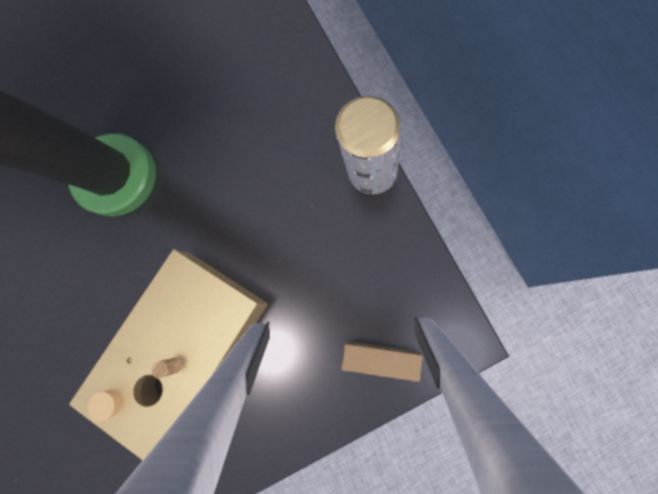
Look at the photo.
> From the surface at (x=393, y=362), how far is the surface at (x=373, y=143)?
20.2 centimetres
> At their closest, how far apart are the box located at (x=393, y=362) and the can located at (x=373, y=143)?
15.3 centimetres
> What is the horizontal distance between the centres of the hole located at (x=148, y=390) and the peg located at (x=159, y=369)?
3.3 centimetres
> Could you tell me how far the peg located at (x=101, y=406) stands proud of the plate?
1.3 centimetres
